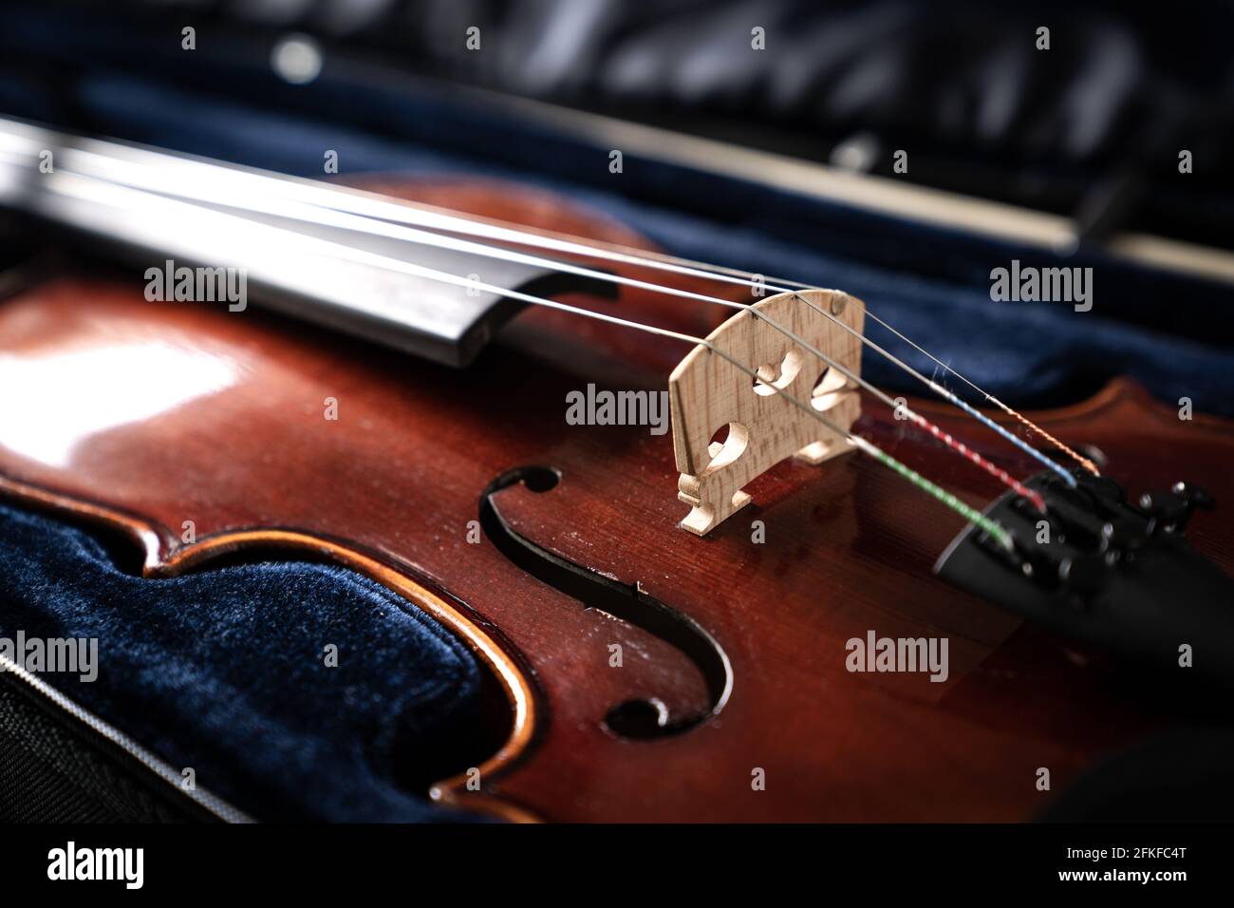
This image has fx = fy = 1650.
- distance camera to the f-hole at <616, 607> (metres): 0.301
